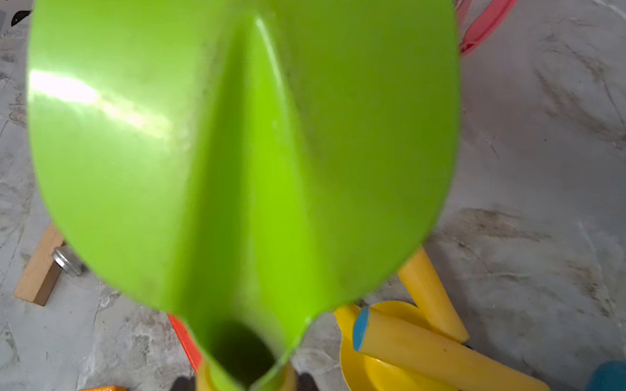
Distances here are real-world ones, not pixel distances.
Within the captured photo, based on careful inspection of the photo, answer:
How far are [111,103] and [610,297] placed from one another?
0.323 metres

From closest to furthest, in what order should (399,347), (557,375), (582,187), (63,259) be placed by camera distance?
(399,347)
(557,375)
(63,259)
(582,187)

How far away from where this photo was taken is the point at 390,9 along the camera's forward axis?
5.7 centimetres

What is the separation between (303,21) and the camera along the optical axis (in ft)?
0.168

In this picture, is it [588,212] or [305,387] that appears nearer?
[305,387]

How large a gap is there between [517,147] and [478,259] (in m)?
0.096

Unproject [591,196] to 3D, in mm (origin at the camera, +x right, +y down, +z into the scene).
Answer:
(190, -1, 316)

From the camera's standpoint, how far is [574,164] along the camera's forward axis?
0.328 metres

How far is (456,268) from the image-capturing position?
300mm

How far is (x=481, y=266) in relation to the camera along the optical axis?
0.300 m

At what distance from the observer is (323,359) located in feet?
0.920

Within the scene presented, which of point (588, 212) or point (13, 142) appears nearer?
point (588, 212)

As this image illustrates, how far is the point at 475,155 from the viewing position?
0.338m

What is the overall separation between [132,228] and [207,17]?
1.13 inches

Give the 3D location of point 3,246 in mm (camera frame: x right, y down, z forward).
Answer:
(-293, 46, 333)

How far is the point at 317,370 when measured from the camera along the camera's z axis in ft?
0.912

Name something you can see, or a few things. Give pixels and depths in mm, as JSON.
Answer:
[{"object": "green trowel", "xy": [237, 66], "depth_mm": 50}]

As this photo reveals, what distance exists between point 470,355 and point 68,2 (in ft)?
0.829
